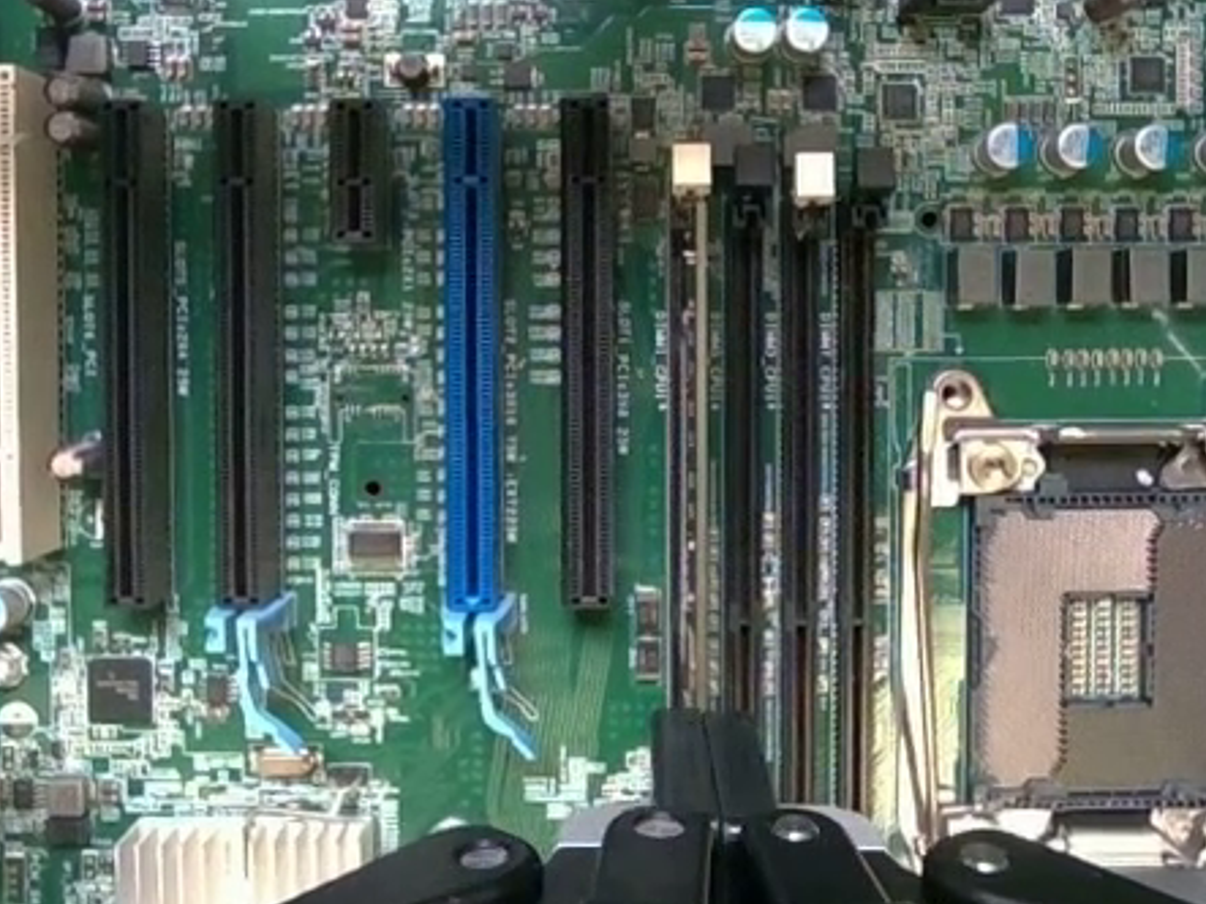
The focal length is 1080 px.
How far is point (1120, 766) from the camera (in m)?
0.20
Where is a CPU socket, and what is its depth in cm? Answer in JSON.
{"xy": [1117, 619], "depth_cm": 19.9}
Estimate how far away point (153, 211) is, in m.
0.19
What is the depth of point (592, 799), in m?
0.20
